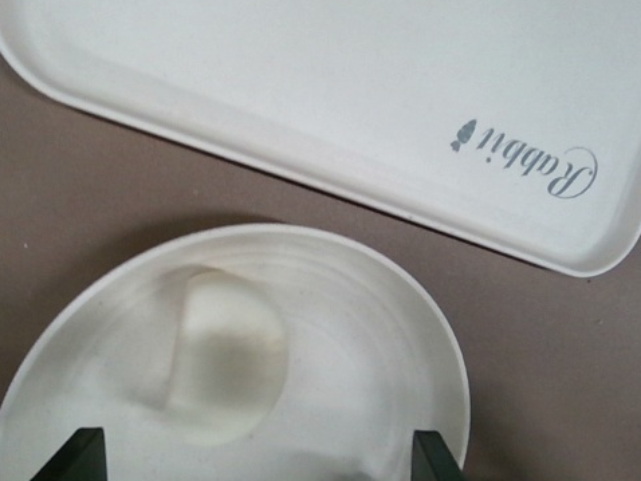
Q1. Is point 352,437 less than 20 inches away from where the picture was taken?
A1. Yes.

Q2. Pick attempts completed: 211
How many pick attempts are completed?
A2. 211 pick attempts have been completed.

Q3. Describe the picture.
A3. A pale, rounded item sits on a round white plate beside a white tray on a brown surface, with two dark gripper tips at the bottom edge.

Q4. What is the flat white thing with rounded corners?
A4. It is a tray with the word "Rabbit" printed on it.

